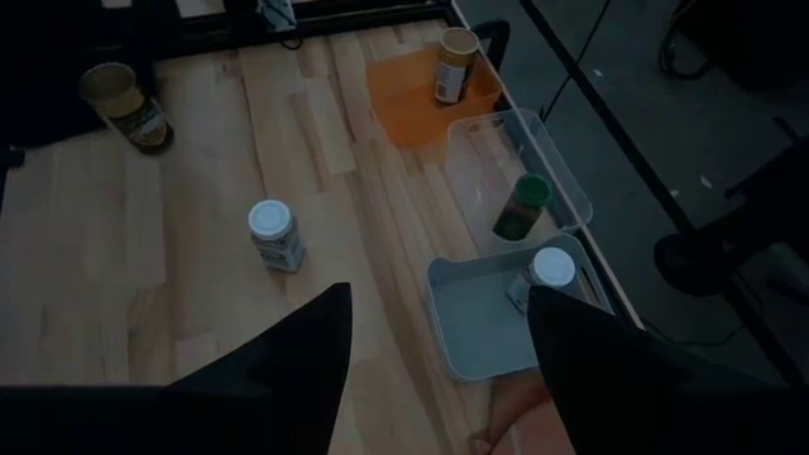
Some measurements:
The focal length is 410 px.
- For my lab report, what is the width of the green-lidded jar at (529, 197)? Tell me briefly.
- Around 3.9cm across.
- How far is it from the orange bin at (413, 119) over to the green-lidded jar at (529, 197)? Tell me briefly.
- That's roughly 26.2cm.
